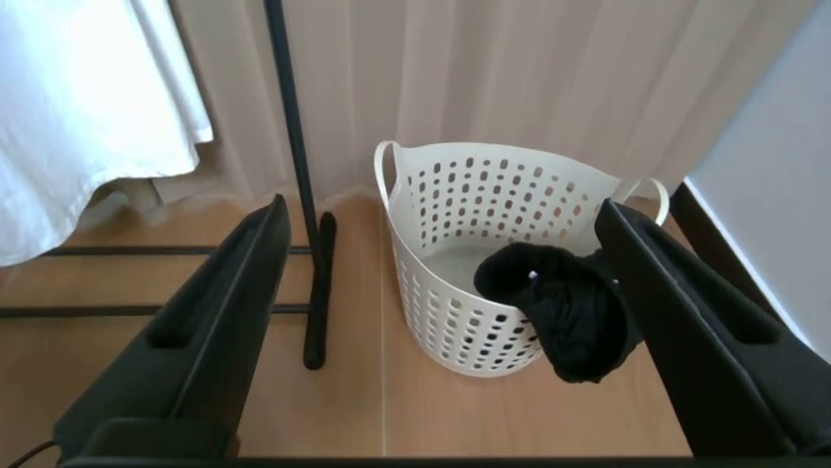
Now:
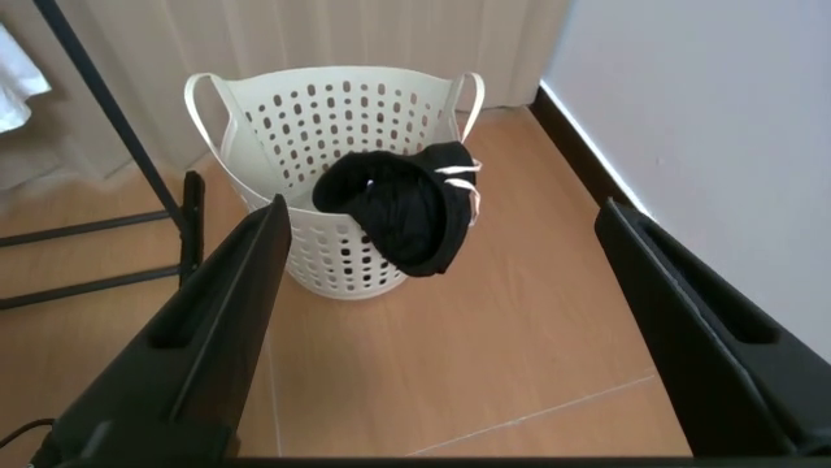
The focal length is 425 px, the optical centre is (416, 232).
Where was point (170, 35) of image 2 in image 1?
[346, 92]
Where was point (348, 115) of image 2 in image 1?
[496, 189]
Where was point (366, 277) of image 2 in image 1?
[498, 361]
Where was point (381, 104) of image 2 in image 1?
[532, 185]
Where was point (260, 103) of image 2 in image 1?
[422, 169]
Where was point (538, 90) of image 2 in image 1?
[680, 185]
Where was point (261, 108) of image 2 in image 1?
[421, 174]
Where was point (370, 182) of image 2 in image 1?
[533, 274]
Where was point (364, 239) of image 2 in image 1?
[516, 330]
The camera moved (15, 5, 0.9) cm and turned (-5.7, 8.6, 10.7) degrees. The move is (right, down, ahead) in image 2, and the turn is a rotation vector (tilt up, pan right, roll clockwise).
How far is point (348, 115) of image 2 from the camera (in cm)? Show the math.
Match in image 1: (496, 189)
Lens distortion: small
Without the rotation = (496, 189) rotated by (5.7, -8.6, -10.7) degrees = (419, 139)
Shift in x = 419 − 348 = 71 px
Pixels from centre = 419 − 416 = 3 px
Depth = (focal length × move right − pixels from centre × move ahead) / shift = (425 × 15 − 3 × 0.9) / 71 = (6375 − 2.7) / 71 = 6372.3 / 71 = 89.8 cm
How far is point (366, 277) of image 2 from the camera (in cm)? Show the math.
Match in image 1: (498, 361)
Lens distortion: small
Without the rotation = (498, 361) rotated by (5.7, -8.6, -10.7) degrees = (450, 303)
Shift in x = 450 − 366 = 84 px
Pixels from centre = 450 − 416 = 34 px
Depth = (focal length × move right − pixels from centre × move ahead) / shift = (425 × 15 − 34 × 0.9) / 84 = (6375 − 30.6) / 84 = 6344.4 / 84 = 75.5 cm
